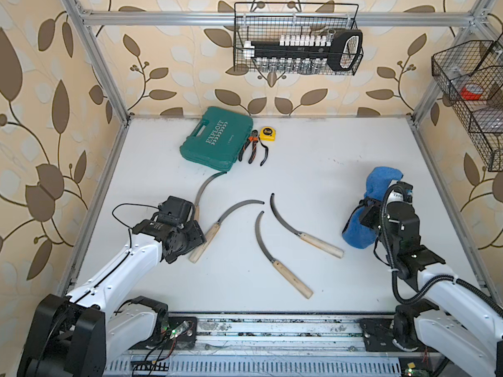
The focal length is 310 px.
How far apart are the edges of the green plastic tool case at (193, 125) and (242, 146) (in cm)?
21.4
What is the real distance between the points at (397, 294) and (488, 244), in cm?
50.6
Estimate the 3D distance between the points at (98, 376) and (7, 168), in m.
0.505
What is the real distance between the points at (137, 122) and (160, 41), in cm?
37.2
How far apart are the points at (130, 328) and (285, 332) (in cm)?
38.9
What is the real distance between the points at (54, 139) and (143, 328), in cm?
57.1
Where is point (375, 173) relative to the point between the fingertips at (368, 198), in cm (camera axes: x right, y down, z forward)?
1.3, -7.3, -1.8
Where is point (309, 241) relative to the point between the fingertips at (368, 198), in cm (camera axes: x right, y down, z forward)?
-16.3, 13.1, 2.8
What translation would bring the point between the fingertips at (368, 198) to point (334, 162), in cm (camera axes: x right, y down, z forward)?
-3.8, -9.2, 22.2
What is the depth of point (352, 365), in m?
0.720
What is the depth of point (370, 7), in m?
0.924
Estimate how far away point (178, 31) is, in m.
0.989
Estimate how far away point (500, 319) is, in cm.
46.1
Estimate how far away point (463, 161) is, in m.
1.008
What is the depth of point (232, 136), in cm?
110.1
